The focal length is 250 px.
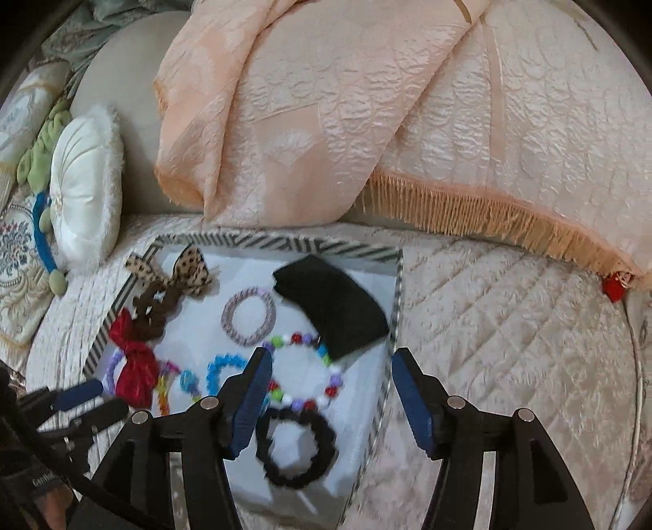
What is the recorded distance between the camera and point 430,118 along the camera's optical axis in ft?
0.516

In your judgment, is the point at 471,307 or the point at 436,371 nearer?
the point at 436,371

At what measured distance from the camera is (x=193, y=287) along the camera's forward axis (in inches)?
10.06

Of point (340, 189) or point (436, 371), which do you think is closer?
point (436, 371)

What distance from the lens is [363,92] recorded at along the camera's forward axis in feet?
0.513

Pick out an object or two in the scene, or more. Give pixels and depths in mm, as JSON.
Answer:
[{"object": "peach fringed throw", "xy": [367, 122], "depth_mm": 170}]

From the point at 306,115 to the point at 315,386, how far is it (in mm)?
239

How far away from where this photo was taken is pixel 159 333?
233 millimetres

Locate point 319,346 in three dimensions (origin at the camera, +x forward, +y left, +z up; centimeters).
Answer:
(20.1, 0.7, -4.7)

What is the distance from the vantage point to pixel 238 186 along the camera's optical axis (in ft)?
0.980

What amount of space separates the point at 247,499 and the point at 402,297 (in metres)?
0.203

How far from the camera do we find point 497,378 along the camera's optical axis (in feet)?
0.535

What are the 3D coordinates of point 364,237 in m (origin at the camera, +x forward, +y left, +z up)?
(0.281, -0.042, 0.059)

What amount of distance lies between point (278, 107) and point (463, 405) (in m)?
0.278

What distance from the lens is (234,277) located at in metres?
0.269

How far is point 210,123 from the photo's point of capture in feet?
0.716

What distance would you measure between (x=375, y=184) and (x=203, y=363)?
0.238m

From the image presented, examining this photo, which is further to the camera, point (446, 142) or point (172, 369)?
point (172, 369)
